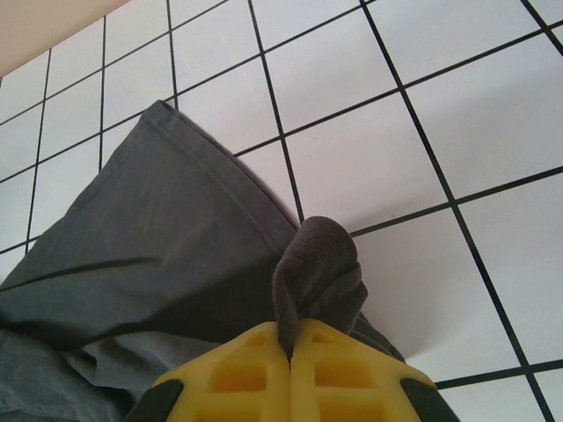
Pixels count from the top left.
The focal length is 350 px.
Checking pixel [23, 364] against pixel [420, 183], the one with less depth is pixel [420, 183].
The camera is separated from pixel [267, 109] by 30.5 centimeters.
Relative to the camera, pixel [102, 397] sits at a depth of 26.2 centimeters.
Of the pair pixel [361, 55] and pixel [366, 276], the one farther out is pixel [361, 55].
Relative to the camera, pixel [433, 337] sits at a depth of 20.2 centimeters.
